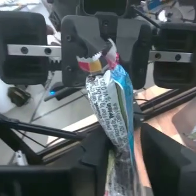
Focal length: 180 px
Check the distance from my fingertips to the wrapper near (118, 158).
20 millimeters.
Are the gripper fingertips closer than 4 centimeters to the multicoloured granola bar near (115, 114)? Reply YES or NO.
YES.
